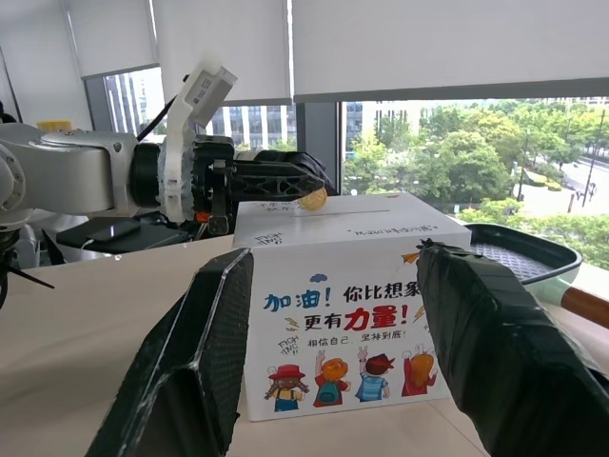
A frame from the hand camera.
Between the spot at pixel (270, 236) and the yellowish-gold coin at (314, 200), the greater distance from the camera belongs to the yellowish-gold coin at (314, 200).
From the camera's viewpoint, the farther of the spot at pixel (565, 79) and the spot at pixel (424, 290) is the spot at pixel (565, 79).
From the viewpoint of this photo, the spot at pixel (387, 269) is 0.258 metres away.
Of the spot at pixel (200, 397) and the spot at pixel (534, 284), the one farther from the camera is the spot at pixel (534, 284).
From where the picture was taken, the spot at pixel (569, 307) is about 0.401 metres away.
